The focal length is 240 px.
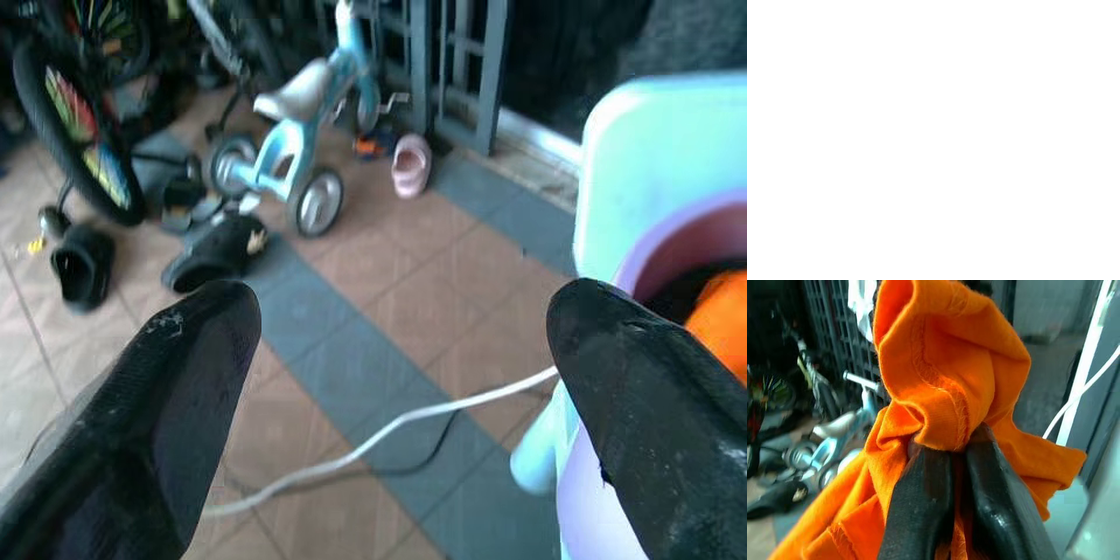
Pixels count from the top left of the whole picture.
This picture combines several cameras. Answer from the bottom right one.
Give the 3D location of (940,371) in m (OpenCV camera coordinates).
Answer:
(0.002, -0.014, 0.072)

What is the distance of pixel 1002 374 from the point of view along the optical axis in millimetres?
85

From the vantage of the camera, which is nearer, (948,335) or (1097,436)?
(948,335)

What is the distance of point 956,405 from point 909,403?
0.01 m

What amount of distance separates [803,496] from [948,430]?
1.29 m

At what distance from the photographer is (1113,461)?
1.893 feet

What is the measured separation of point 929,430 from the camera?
66mm

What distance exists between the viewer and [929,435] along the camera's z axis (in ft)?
0.22

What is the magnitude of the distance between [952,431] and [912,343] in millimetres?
27

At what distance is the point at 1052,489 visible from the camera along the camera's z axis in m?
0.12

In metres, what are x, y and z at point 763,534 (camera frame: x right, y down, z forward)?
(-0.708, 0.489, 0.984)

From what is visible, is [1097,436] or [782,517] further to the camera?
[782,517]

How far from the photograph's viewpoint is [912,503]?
2.31 inches

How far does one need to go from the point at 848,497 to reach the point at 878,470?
1.34 inches

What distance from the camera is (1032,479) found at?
0.11m

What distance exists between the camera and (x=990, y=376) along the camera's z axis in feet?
0.25

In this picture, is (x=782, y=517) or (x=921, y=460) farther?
(x=782, y=517)
